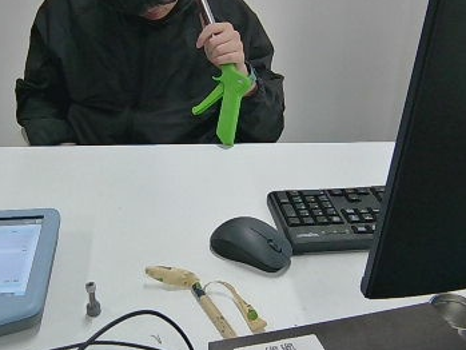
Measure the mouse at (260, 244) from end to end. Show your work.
Real span ≈ 9.9 cm
Edges: (215, 229), (290, 254)
Span in the image = √((290 - 215)² + (254 - 229)²) = 79 px
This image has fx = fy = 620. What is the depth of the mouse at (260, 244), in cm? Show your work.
Distance from the camera = focal length × real span / span in the image = 620 × 9.9 / 79 = 77.7 cm
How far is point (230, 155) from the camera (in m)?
1.048
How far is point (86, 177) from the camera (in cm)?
98.2
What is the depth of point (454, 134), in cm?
43.2
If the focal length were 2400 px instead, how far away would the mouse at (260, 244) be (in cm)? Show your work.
Distance from the camera = focal length × real span / span in the image = 2400 × 9.9 / 79 = 300.8 cm
